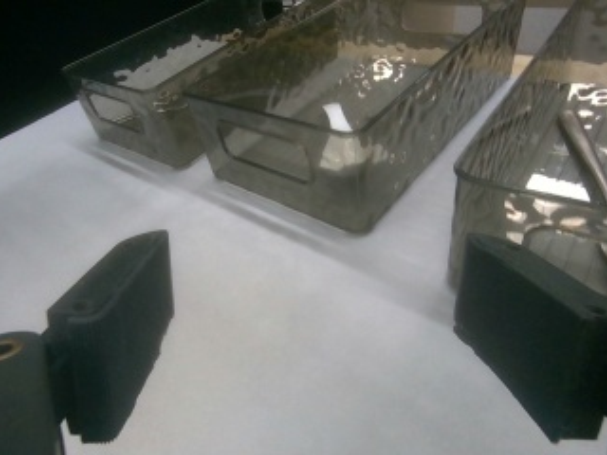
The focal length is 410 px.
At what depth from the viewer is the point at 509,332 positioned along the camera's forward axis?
78mm

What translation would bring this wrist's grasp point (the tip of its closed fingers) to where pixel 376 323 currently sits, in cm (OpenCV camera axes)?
(3.7, 4.4, 10.9)

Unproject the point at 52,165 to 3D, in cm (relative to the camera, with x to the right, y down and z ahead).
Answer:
(-25.8, -6.3, 40.5)

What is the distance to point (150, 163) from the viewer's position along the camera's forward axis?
1.242 feet

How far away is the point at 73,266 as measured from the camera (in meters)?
0.290

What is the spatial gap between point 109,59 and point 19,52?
19.2 cm

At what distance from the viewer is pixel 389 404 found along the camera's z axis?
0.189m

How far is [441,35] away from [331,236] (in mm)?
271

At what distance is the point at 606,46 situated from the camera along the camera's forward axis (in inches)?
13.34

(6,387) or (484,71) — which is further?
(484,71)

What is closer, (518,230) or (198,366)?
(518,230)

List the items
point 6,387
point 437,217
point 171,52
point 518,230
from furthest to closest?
point 171,52, point 437,217, point 518,230, point 6,387

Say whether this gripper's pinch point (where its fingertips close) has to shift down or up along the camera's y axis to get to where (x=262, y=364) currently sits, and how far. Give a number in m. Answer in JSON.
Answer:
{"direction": "down", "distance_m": 0.065}

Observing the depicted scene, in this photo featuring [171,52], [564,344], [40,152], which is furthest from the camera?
[171,52]

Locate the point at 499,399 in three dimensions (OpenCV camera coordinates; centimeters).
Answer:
(8.6, 7.5, 18.5)

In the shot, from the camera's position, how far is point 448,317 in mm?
218

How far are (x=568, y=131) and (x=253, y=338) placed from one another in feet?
0.887

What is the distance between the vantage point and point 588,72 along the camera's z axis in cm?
35.6

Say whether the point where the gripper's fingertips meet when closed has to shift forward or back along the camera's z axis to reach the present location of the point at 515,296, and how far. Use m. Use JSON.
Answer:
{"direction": "back", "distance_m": 0.037}

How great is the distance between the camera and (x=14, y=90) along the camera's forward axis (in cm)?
51.7

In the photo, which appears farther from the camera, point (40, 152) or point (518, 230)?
point (40, 152)

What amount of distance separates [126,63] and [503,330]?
1.537 ft

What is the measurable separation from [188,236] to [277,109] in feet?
0.514

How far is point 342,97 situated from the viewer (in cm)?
41.2

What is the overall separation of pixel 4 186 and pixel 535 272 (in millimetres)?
462

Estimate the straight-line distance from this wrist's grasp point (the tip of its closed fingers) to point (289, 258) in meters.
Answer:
0.153

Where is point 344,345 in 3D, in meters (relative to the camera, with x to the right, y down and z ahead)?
(0.021, 0.061, 0.214)
